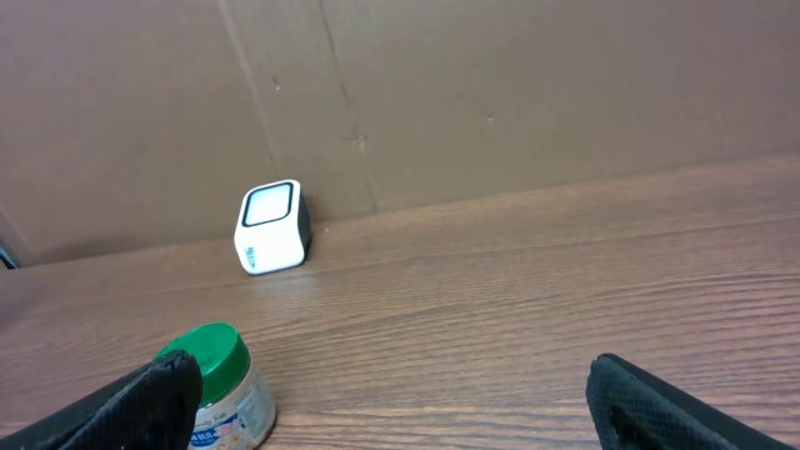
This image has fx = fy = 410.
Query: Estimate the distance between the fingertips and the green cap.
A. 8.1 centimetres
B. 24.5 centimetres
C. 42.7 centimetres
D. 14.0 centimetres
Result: B
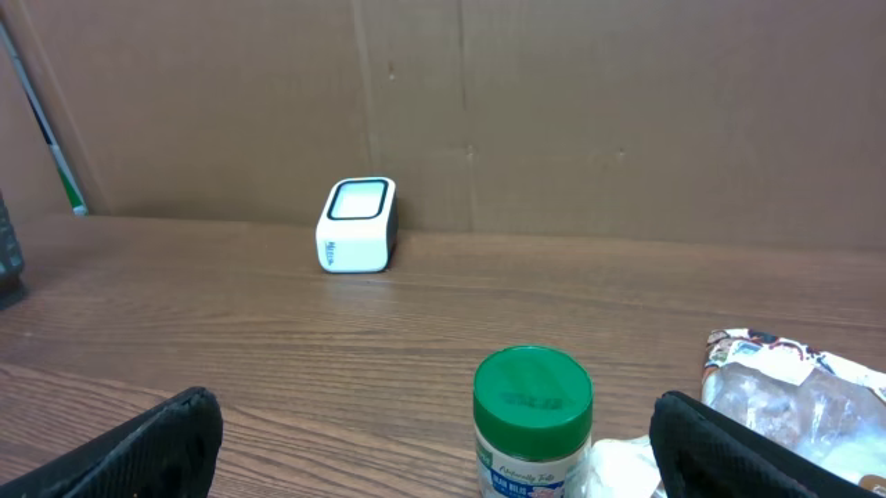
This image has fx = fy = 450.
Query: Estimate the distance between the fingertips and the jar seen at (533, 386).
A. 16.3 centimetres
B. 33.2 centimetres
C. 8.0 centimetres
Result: A
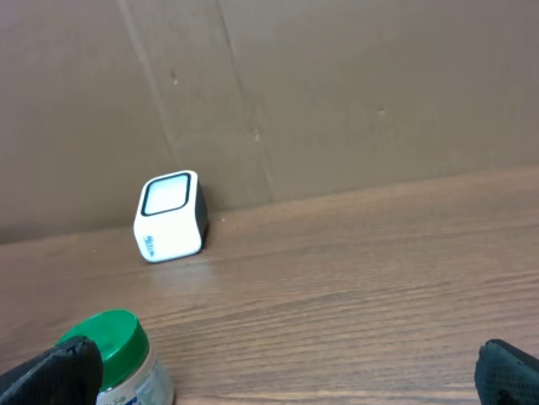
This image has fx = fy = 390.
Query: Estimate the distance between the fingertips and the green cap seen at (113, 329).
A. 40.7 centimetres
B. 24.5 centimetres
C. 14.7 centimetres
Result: B
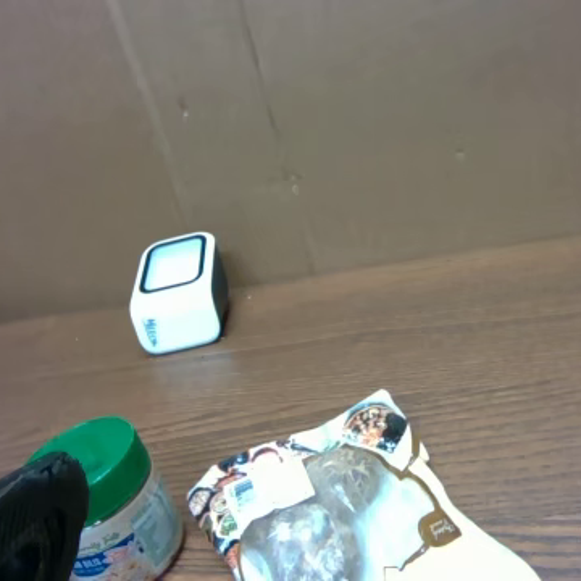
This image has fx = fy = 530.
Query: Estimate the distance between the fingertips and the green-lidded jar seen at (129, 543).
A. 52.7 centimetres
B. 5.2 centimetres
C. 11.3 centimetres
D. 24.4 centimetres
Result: D
